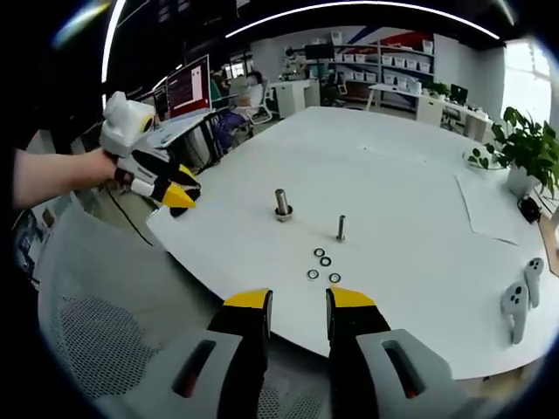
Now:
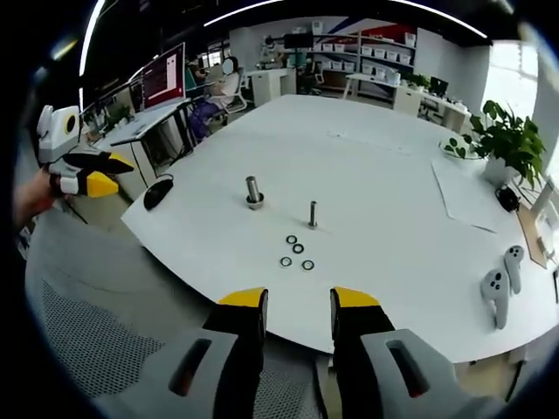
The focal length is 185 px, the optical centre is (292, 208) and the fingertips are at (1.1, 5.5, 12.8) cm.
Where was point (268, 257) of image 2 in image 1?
[295, 270]
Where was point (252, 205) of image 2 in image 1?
[281, 217]
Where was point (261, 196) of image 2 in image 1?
[290, 209]
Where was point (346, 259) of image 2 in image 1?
[371, 273]
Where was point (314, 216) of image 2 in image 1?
[342, 230]
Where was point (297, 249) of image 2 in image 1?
[325, 261]
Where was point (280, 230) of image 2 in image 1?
[308, 243]
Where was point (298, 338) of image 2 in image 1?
[313, 347]
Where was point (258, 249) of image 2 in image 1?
[286, 261]
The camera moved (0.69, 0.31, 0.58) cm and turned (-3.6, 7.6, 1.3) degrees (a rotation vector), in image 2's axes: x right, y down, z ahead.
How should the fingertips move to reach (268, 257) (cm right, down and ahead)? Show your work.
Match in image 1: (295, 270)
Lens distortion: small
Without the rotation = (295, 270) rotated by (3.6, -7.6, -1.3) degrees = (272, 258)
Shift in x = 272 − 268 = 4 px, too small to triangulate
Estimated depth ≈ 29.2 cm
Right of the camera ≈ -3.9 cm
Down from the camera ≈ 8.0 cm
From the fingertips = (right, down, depth) − fingertips = (-3.9, 8.0, 29.2) − (1.1, 5.5, 12.8) = (-5.0, 2.5, 16.4) cm
Between the fingers? no
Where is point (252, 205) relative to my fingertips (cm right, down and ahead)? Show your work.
Match in image 1: (281, 217)
Lens distortion: small
Without the rotation = (281, 217) rotated by (3.6, -7.6, -1.3) degrees = (256, 206)
Shift in x = 256 − 252 = 4 px, too small to triangulate
Estimated depth ≈ 35.8 cm
Right of the camera = (x − centre x) × depth / focal length = (252 − 292) × 35.8 / 185 = -7.7 cm
Down from the camera = (y − centre y) × depth / focal length = (205 − 208) × 35.8 / 185 = -0.6 cm
From the fingertips = (right, down, depth) − fingertips = (-7.7, -0.6, 35.8) − (1.1, 5.5, 12.8) = (-8.8, -6.1, 23.0) cm
Between the fingers? no
